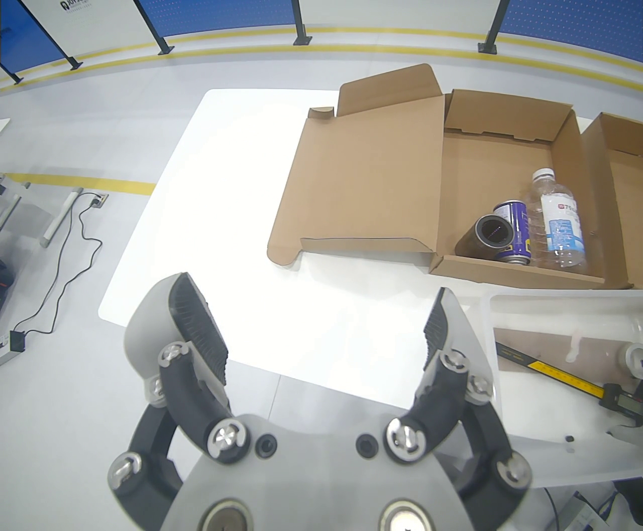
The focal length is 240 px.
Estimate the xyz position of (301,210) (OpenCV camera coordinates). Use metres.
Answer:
(-0.028, -0.116, 0.430)

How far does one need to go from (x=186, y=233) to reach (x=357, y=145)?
1.211 feet

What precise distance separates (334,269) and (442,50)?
91.51 inches

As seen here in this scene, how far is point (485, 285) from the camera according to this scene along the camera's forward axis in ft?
1.173

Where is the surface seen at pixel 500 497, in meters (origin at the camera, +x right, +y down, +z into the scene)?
(0.048, 0.058, 0.056)

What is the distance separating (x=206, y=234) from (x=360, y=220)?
0.955 feet

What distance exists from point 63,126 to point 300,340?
10.750 feet

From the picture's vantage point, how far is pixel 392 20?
5.702 ft

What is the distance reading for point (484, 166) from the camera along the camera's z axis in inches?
16.43

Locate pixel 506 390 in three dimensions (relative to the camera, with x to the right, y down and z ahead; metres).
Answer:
(0.256, 0.155, 0.311)

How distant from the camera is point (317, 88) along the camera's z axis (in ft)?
5.617

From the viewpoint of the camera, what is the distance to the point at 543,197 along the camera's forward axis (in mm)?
329

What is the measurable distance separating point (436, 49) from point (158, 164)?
2235 mm

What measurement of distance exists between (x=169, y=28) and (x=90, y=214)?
2.053 meters

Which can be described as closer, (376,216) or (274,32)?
(376,216)

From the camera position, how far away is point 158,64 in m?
2.174

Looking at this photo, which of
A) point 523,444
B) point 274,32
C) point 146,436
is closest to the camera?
point 146,436

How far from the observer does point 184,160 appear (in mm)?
529

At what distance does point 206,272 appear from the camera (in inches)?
17.01

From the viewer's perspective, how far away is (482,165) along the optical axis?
41.8cm

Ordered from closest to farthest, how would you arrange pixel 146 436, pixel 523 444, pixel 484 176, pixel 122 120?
pixel 146 436 < pixel 523 444 < pixel 484 176 < pixel 122 120

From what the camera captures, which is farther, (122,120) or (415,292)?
(122,120)

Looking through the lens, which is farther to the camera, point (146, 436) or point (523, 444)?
point (523, 444)
